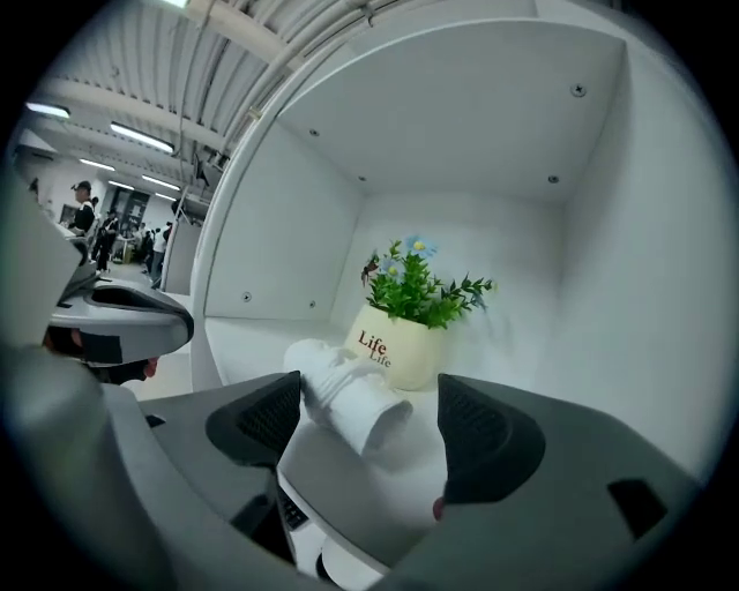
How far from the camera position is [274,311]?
27.1cm

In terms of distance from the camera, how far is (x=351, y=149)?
22.9cm

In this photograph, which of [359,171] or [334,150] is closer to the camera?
[334,150]

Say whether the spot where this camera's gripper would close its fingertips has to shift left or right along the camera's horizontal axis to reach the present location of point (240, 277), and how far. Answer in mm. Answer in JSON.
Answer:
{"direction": "left", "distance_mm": 176}

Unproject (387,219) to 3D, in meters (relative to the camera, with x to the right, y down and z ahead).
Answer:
(0.036, -0.142, 0.329)

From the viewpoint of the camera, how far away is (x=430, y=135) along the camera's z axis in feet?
0.541

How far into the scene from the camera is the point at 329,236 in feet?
1.067

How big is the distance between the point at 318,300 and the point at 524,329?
1.151 ft

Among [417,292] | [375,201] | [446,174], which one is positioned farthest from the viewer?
[375,201]

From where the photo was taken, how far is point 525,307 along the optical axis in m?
0.188

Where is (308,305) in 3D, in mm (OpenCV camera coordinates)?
(-117, 26, 328)

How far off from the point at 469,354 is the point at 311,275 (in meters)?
0.294

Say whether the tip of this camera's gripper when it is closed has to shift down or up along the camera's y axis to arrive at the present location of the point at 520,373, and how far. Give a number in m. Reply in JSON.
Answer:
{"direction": "down", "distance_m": 0.057}

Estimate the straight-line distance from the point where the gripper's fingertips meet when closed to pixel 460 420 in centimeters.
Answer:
6.5

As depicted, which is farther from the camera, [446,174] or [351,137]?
[446,174]

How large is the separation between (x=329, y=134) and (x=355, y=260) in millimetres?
231

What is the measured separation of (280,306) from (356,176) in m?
0.280

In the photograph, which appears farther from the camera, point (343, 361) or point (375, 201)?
point (375, 201)

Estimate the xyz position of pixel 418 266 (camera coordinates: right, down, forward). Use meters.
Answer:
(0.050, -0.026, 0.173)

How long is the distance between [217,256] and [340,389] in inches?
9.10

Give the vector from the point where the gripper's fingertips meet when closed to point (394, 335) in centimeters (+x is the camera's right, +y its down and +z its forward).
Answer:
(3.4, -0.6, 7.9)

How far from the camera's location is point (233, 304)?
0.215m

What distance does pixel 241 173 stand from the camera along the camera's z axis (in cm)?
17.6

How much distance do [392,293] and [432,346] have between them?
7.5 centimetres

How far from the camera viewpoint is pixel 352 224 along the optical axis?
364 millimetres

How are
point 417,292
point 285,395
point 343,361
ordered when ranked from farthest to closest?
point 417,292
point 343,361
point 285,395

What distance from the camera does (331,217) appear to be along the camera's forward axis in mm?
317
